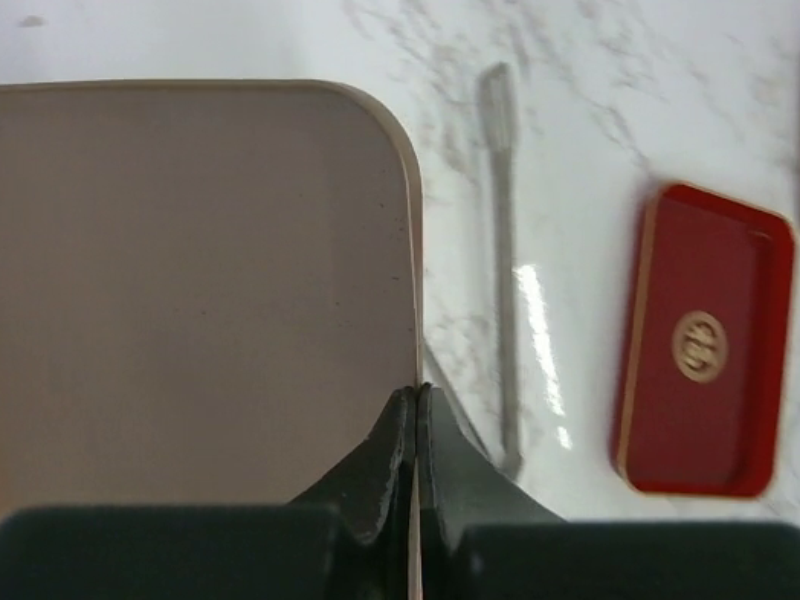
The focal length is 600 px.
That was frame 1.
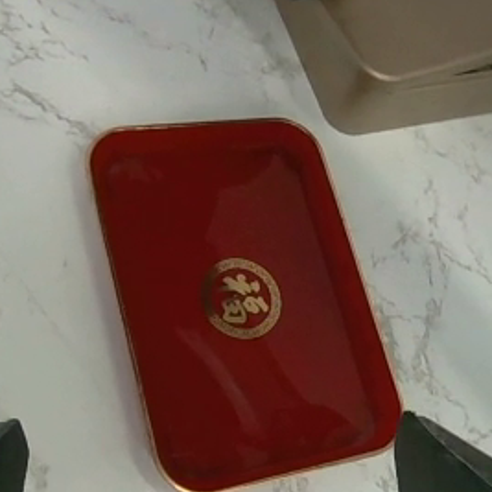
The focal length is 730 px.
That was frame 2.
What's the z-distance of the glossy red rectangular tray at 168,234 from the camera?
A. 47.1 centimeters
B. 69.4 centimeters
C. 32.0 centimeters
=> A. 47.1 centimeters
